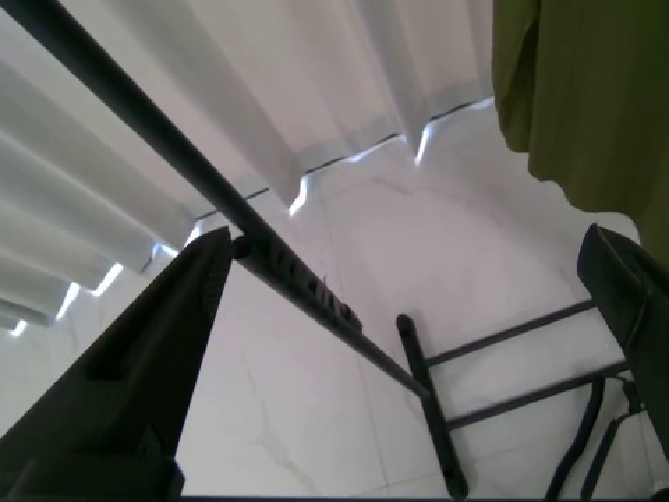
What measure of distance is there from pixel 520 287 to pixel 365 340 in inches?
22.52

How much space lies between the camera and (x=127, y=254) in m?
1.476

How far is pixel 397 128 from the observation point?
135.9 cm

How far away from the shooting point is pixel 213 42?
1029mm

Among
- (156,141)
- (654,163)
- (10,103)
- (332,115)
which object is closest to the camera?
(156,141)

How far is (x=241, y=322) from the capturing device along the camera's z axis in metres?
1.300

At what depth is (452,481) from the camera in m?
0.890

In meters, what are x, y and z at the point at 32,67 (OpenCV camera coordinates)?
(-0.636, -0.388, 1.000)

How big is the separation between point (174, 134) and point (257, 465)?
3.251 feet

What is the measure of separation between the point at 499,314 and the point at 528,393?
190 millimetres

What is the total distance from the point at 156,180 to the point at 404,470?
1.033m

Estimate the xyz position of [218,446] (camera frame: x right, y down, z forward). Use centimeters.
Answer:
(-29.1, 49.5, 115.8)

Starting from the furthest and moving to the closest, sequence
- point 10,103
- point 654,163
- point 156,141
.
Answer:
point 10,103
point 654,163
point 156,141

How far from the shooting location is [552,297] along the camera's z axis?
1.008 m

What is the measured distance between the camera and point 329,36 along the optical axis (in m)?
1.068

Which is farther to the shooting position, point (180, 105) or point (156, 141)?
point (180, 105)

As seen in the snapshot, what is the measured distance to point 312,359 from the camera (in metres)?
1.168

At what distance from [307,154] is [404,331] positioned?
63.1 cm

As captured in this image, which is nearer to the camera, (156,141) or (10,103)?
(156,141)

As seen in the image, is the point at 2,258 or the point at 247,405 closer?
the point at 247,405

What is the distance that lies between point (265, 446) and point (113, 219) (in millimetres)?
786

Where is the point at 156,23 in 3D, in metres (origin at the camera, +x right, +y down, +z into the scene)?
(-0.349, -0.451, 0.918)

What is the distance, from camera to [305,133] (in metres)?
1.321
